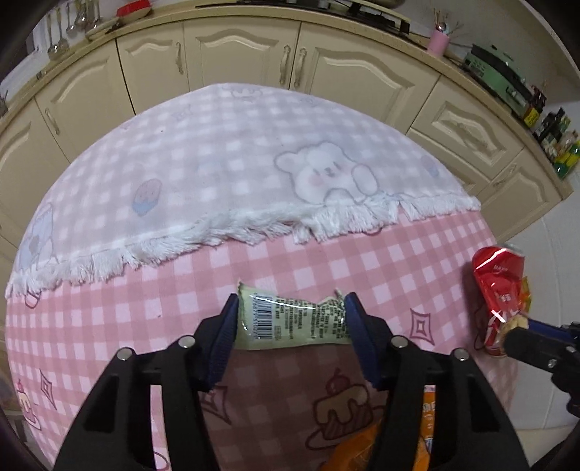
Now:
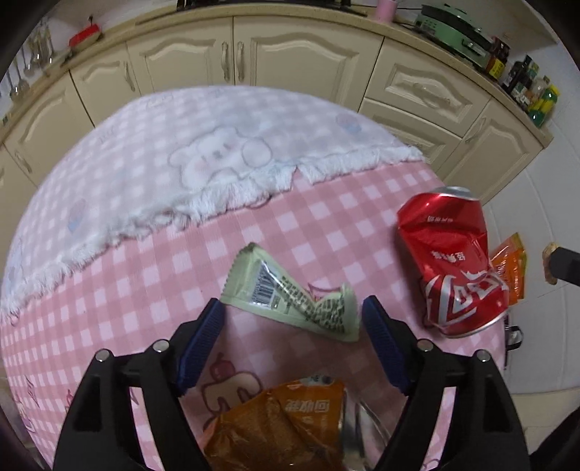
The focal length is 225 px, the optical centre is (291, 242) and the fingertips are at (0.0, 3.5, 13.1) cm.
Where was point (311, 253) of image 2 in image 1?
[413, 283]
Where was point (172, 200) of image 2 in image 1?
[299, 211]
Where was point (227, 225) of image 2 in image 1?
[348, 247]
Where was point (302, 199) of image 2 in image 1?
[405, 234]
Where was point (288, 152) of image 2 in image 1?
[391, 186]
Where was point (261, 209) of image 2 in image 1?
[375, 237]
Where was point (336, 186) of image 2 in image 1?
[427, 226]
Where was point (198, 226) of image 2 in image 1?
[319, 243]
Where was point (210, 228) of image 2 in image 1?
[332, 247]
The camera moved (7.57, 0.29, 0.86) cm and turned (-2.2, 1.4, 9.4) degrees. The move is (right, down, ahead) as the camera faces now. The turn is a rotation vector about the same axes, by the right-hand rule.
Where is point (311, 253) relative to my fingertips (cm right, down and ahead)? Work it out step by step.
Same point in image 1: (413, 283)
Lens distortion: too large to triangulate
Estimated depth ≈ 13.8 cm
Right of the camera = (x - centre x) · depth / focal length = (311 - 291) · 13.8 / 225 = 1.2 cm
Down from the camera = (y - centre y) · depth / focal length = (253 - 242) · 13.8 / 225 = 0.7 cm
From the fingertips = (right, down, depth) - fingertips = (1.2, 0.7, 13.8) - (0.0, 3.5, 13.1) = (1.2, -2.8, 0.7) cm
Between the fingers? no
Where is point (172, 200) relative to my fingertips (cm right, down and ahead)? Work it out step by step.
Same point in image 1: (299, 211)
Lens distortion: too large to triangulate
Estimated depth ≈ 14.0 cm
Right of the camera ≈ -8.4 cm
Down from the camera ≈ -2.9 cm
From the fingertips = (right, down, depth) - fingertips = (-8.4, -2.9, 14.0) - (0.0, 3.5, 13.1) = (-8.4, -6.4, 0.9) cm
Between the fingers? no
